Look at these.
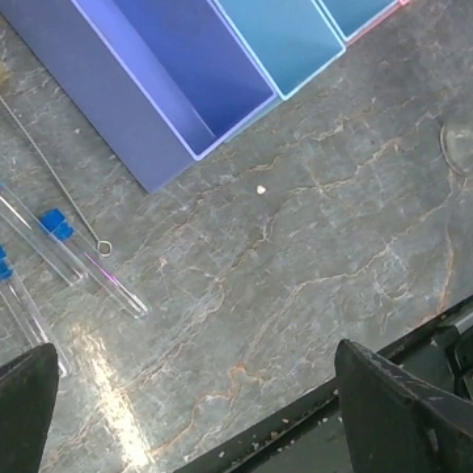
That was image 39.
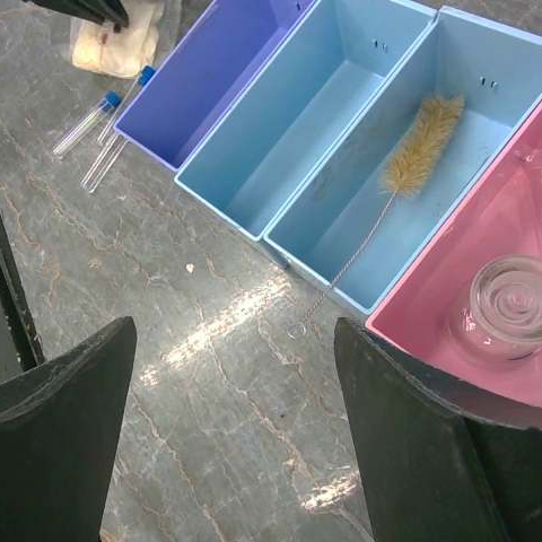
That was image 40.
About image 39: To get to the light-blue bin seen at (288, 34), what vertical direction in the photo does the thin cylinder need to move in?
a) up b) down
a)
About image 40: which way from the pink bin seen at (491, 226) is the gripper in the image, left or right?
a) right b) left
b)
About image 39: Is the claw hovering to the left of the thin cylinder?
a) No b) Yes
a)
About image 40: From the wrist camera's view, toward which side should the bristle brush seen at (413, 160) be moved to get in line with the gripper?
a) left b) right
a)
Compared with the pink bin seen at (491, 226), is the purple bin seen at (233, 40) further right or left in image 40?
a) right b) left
b)
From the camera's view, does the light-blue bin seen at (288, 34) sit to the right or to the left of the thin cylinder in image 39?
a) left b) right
b)
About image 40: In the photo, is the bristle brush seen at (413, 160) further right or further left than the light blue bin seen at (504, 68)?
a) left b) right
a)
